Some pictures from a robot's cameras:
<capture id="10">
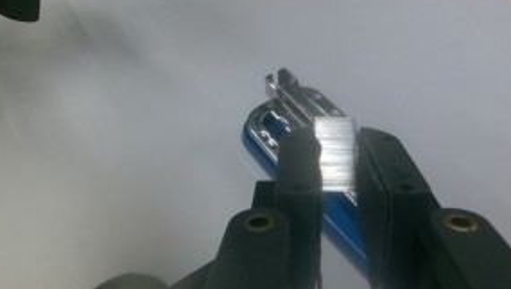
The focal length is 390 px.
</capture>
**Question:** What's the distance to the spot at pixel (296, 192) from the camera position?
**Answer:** Roughly 7.7 cm.

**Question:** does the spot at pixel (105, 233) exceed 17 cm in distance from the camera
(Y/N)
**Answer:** Y.

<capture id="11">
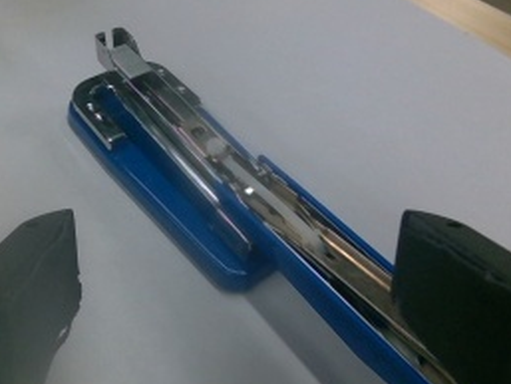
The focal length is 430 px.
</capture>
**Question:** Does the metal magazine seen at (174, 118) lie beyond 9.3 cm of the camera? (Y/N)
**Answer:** Y.

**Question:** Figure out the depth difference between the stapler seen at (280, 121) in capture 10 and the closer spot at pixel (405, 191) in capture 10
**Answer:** Roughly 14.9 cm.

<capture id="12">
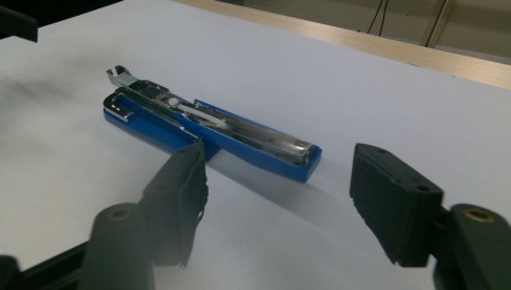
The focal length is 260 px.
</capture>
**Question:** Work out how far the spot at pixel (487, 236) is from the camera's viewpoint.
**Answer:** Roughly 5.6 cm.

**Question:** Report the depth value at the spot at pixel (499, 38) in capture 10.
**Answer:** Roughly 27.9 cm.

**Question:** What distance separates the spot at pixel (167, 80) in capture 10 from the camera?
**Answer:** Roughly 29.5 cm.

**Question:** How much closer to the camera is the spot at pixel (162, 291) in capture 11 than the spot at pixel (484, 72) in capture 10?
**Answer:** 9.8 cm.

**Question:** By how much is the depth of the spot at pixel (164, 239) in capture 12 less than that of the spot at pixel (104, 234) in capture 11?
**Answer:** 10.3 cm.

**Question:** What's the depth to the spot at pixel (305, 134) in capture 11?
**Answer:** Roughly 22.9 cm.

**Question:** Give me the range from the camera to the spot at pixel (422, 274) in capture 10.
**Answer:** Roughly 7.1 cm.

